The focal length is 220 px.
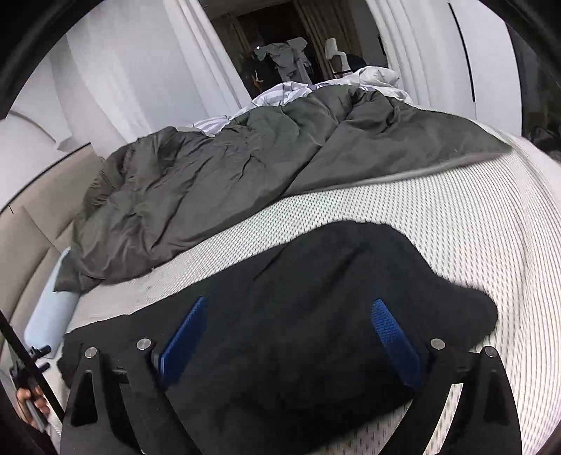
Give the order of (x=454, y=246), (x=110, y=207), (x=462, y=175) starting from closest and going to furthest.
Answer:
(x=454, y=246) → (x=462, y=175) → (x=110, y=207)

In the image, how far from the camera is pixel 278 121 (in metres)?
0.57

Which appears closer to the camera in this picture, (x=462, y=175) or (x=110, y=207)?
(x=462, y=175)

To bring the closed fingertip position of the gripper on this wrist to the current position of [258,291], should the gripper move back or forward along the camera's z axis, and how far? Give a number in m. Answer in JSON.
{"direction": "forward", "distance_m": 0.119}

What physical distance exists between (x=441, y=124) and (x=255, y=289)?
52.6cm

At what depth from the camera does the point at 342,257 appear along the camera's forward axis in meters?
0.23

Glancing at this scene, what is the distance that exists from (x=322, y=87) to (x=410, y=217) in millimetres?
523

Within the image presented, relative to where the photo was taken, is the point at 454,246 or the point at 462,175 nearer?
the point at 454,246

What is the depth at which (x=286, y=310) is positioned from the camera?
0.21 meters

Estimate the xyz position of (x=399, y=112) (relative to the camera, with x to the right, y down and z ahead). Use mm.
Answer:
(330, -372, 497)

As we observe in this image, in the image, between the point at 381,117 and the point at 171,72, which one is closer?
the point at 381,117

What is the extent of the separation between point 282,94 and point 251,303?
40.45 inches

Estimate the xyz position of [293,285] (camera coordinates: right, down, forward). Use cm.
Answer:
(0.6, 5.2, 23.5)

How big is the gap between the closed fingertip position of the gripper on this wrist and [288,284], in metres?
0.11

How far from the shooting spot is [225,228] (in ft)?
1.54

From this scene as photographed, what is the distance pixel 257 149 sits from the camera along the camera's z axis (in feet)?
1.73

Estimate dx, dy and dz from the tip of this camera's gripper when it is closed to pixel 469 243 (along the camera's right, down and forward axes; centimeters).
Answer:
(23.9, -3.0, 8.3)

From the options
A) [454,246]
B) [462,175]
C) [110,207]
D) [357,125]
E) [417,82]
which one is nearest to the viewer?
[454,246]

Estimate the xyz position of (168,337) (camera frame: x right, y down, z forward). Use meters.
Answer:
(-0.050, 0.042, 0.073)

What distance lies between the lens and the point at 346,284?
0.708 feet

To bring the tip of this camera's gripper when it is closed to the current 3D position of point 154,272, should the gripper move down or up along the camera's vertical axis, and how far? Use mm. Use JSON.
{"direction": "down", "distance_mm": 52}

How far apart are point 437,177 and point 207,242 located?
19.92 inches

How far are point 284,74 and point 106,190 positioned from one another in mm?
3285

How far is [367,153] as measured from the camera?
15.11 inches

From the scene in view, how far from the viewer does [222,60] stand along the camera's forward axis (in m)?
1.10

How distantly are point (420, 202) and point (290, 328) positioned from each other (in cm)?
28.2

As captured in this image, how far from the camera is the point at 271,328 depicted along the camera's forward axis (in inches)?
8.01
